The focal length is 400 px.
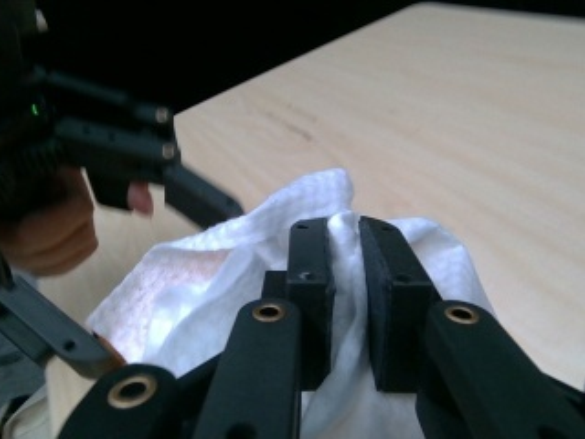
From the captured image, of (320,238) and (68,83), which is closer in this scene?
(320,238)

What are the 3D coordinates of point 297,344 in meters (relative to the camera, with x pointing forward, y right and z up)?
(0.061, 0.001, -0.019)

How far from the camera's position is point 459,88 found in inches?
15.31

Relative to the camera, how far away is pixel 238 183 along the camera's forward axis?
35.5 centimetres

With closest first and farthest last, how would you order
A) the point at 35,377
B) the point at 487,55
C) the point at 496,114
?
the point at 496,114 → the point at 487,55 → the point at 35,377

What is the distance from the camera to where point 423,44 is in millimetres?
489

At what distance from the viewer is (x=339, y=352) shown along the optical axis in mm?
82

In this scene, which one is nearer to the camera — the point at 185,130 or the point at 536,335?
the point at 536,335

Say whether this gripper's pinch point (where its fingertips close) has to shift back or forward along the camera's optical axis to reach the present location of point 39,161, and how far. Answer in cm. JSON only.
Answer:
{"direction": "forward", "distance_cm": 4.8}

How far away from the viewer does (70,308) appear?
11.37 inches

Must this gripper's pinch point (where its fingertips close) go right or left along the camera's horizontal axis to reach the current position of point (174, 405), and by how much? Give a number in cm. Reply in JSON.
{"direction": "left", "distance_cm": 2.8}

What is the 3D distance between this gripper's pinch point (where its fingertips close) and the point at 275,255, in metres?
0.023

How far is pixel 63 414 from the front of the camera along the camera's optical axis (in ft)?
0.741

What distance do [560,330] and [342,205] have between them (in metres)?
0.143

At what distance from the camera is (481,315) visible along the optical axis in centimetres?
6.6

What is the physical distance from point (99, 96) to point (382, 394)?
0.163 metres

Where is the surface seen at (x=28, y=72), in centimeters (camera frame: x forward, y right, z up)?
(16.5, -10.9, 6.1)

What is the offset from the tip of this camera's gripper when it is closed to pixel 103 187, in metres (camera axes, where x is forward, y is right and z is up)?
(0.067, -0.096, 0.021)

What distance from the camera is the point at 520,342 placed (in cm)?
19.1

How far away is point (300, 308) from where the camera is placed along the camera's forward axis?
75 millimetres

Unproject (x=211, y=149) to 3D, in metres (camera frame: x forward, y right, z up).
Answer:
(0.418, -0.085, 0.074)

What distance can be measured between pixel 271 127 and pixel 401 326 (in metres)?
0.371

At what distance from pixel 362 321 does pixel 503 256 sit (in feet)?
0.592

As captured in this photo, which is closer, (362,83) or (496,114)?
(496,114)

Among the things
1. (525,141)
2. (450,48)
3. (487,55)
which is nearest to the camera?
(525,141)

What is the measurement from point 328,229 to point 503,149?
25.5 centimetres

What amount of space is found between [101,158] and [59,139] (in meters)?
0.017
